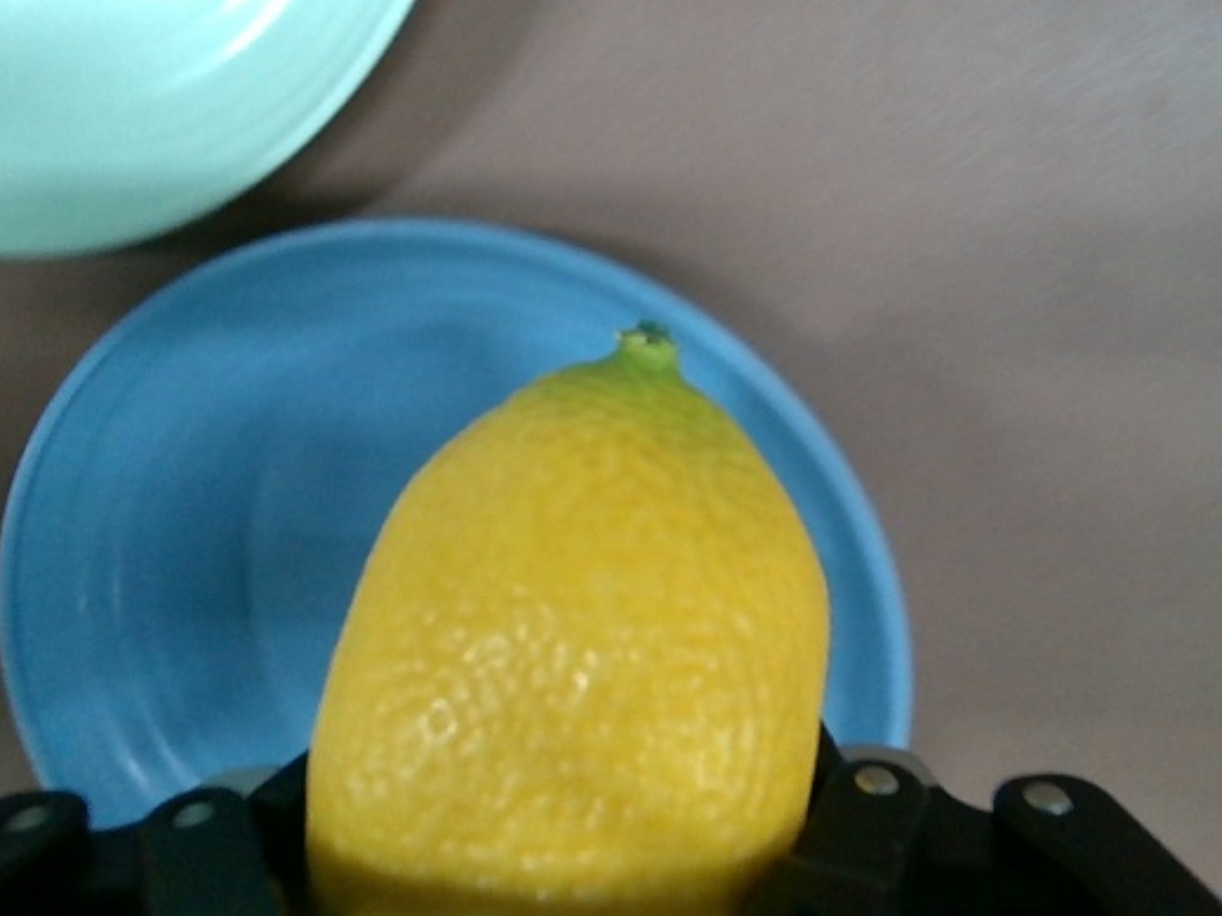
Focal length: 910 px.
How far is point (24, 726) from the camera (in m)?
0.20
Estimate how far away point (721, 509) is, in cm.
10.7
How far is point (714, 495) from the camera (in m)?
0.11
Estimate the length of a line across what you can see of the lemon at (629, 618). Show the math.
Real size ≈ 5.8 cm
Edges: (348, 620), (828, 617)
Apparent size = √((828 − 348)² + (620 − 617)²) = 480 px
